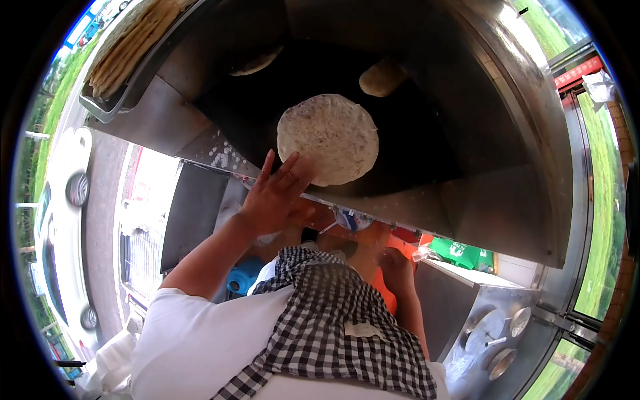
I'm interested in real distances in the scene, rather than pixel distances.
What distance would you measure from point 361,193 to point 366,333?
31.1 centimetres

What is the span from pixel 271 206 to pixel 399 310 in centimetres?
36.4

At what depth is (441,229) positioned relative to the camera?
0.47m

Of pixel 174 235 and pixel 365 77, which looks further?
pixel 174 235

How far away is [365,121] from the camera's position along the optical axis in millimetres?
415

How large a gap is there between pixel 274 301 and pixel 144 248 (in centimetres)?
77.5

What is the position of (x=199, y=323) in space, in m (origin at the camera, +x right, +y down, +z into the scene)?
(-0.141, 0.123, 0.169)

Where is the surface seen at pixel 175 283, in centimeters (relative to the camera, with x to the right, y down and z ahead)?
(-26.5, 12.4, 26.7)

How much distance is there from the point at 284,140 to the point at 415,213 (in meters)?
0.34

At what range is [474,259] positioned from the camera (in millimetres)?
1224

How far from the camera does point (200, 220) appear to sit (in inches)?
27.88

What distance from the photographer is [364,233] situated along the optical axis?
1180mm

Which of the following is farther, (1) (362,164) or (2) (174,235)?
(2) (174,235)

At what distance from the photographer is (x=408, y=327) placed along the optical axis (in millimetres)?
387

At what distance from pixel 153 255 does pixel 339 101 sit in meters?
0.86

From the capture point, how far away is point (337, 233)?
1.20 meters

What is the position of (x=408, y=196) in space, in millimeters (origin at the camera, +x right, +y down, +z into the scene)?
(190, -35, 459)

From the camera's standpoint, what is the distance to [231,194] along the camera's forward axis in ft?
3.02

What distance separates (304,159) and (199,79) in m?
0.29

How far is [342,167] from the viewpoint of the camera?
0.42 m
